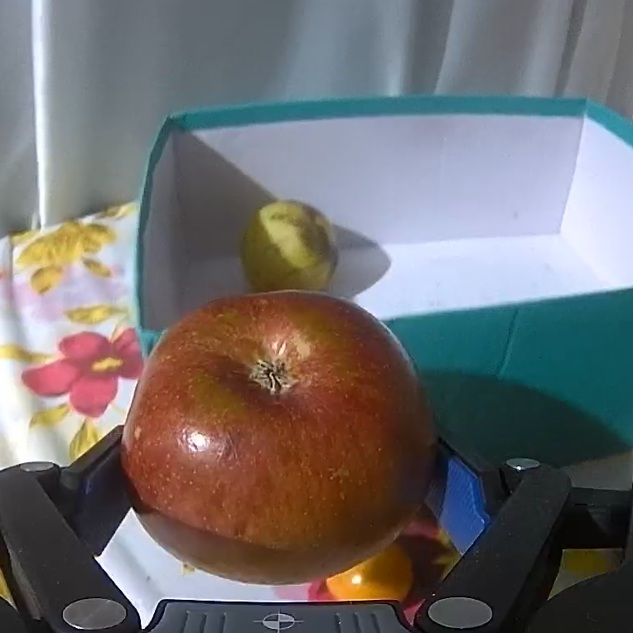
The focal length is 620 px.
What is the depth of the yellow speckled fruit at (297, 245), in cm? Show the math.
Physical size ≈ 5.4 cm
Edges: (241, 247), (334, 244)
Size in the image = √((334 − 241)² + (247 − 244)²) = 93 px
Depth = focal length × physical size ÷ size in the image = 620 × 5.4 ÷ 93 = 36.0 cm
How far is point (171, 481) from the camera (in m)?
0.102
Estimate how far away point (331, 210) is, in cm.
40.0
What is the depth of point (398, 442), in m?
0.103
